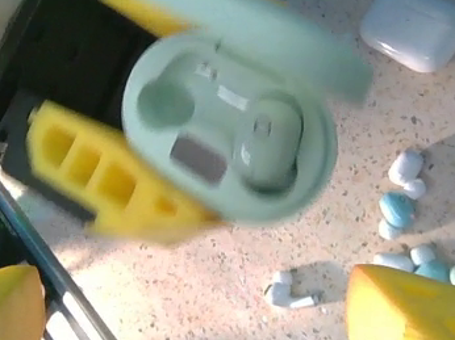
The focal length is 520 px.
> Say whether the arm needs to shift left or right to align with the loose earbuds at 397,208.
right
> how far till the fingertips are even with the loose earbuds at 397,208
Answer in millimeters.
approx. 164 millimetres
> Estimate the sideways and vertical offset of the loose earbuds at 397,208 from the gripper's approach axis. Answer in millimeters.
117 millimetres right and 109 millimetres down
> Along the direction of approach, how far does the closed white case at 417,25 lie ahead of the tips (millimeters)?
approx. 222 millimetres
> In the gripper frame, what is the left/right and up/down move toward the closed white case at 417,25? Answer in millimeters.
134 millimetres right and 21 millimetres down
